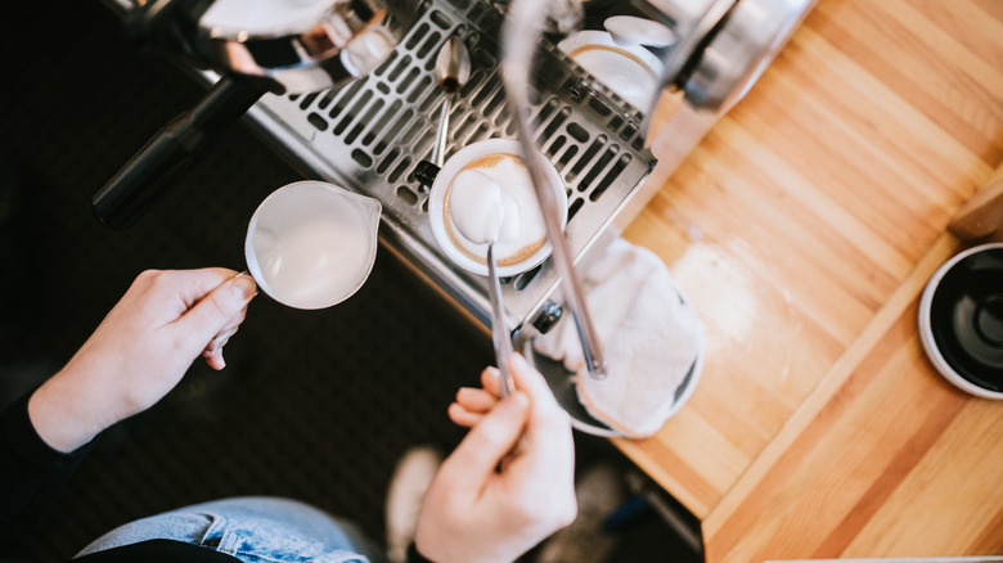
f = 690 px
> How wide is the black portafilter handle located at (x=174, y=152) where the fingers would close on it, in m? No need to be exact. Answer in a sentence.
The real width of the black portafilter handle located at (x=174, y=152) is roughly 0.03 metres.
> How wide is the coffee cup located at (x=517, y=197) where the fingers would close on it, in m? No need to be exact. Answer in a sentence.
The real width of the coffee cup located at (x=517, y=197) is roughly 0.09 metres.
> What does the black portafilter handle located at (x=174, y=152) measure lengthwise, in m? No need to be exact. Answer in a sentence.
A ruler laid along the black portafilter handle located at (x=174, y=152) would read about 0.12 metres.
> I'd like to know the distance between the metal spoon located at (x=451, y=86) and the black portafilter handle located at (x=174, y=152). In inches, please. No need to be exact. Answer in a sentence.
The distance separating the metal spoon located at (x=451, y=86) and the black portafilter handle located at (x=174, y=152) is roughly 8 inches.
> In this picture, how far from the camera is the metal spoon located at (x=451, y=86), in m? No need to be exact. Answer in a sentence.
Measured from the camera, the metal spoon located at (x=451, y=86) is 0.49 metres away.
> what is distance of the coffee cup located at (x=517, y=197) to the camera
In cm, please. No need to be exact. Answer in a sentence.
The camera sees the coffee cup located at (x=517, y=197) at a depth of 44 centimetres.
